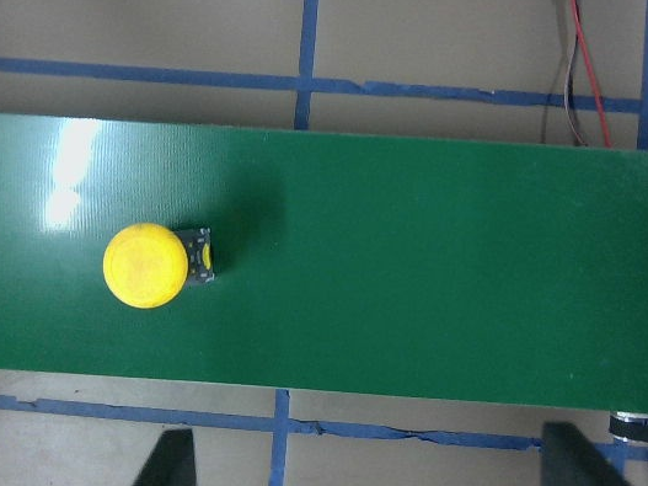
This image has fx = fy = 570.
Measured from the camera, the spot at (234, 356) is 330 mm away.
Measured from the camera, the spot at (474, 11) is 385 mm away.
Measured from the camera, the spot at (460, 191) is 323 mm away.
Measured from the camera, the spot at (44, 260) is 332 mm away.
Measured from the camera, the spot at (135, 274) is 287 mm away.
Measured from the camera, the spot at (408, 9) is 386 mm away.
